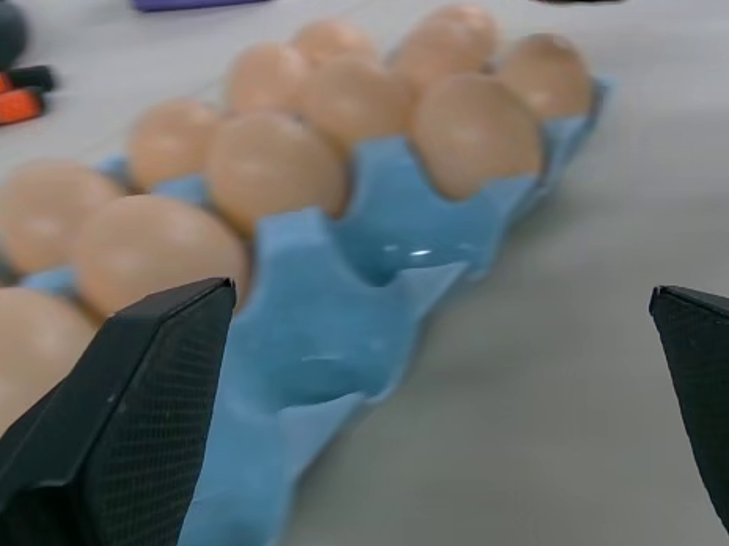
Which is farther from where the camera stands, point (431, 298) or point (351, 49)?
point (351, 49)

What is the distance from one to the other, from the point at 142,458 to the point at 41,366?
0.10m

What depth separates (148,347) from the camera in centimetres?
7.1

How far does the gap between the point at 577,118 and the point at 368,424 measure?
0.14m

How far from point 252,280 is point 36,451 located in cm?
12.6

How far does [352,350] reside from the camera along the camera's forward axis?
0.18 meters

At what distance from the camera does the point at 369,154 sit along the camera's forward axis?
0.20 meters

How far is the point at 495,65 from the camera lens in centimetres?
26.7

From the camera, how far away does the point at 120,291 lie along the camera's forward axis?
0.17m

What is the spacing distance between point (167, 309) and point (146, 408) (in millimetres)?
15

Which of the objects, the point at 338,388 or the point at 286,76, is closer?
the point at 338,388

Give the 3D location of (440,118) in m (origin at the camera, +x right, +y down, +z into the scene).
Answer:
(0.025, -0.051, 0.203)

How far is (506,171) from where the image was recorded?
0.20 metres

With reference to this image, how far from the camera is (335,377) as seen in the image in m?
0.18

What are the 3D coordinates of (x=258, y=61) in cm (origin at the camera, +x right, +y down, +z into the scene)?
(-4.2, -8.4, 24.6)

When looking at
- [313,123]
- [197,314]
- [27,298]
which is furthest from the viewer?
[313,123]

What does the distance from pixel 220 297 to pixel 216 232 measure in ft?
0.28

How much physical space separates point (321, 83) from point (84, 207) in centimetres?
9.0

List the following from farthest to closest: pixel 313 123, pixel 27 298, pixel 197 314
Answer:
1. pixel 313 123
2. pixel 27 298
3. pixel 197 314

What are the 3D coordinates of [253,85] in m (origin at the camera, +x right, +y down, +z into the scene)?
(-0.043, -0.073, 0.244)

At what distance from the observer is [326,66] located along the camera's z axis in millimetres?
226

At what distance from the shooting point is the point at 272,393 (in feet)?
0.56

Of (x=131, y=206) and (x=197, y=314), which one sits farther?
(x=131, y=206)
